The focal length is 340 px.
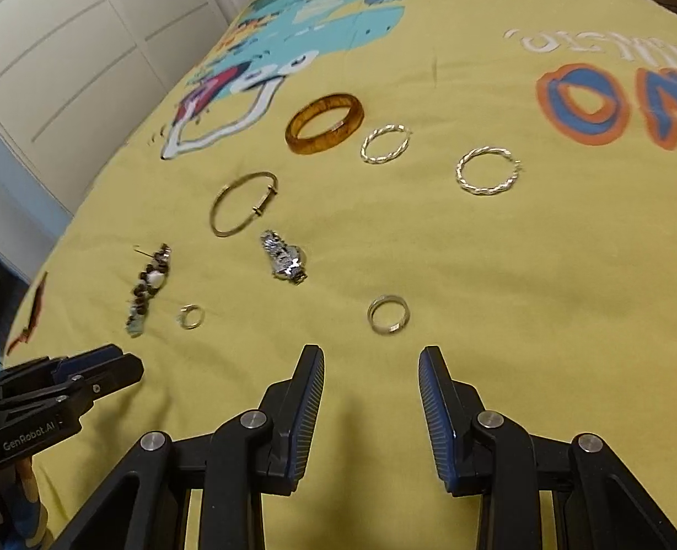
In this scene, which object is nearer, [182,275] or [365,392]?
[365,392]

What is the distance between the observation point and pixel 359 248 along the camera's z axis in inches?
7.67

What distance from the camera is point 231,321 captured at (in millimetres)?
209

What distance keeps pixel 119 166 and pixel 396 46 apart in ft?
2.00

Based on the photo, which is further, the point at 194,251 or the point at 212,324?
the point at 194,251

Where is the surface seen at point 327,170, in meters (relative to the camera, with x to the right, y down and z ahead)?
(-0.009, -0.079, 0.249)

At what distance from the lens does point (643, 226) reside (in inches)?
4.95

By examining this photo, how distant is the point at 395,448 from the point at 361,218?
0.439 feet

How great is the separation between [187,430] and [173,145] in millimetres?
432

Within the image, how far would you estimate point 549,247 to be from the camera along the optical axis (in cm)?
14.5

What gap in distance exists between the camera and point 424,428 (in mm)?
129

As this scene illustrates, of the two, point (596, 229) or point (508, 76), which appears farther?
point (508, 76)

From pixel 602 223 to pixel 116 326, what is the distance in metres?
0.38

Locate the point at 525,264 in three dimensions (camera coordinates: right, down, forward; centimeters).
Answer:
(9.0, -0.5, 14.7)

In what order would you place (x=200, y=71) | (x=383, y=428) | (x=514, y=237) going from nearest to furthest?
(x=383, y=428) → (x=514, y=237) → (x=200, y=71)

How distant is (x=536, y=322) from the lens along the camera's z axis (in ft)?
0.43

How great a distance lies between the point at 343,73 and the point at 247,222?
0.21 meters

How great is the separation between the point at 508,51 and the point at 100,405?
51.0cm

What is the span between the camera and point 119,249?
1.127 ft

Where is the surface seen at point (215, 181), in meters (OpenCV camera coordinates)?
(-0.125, -0.092, 0.317)

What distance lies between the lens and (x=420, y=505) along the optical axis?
111 mm

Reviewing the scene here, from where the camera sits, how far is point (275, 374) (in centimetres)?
17.4

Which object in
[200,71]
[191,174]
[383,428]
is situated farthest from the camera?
[200,71]
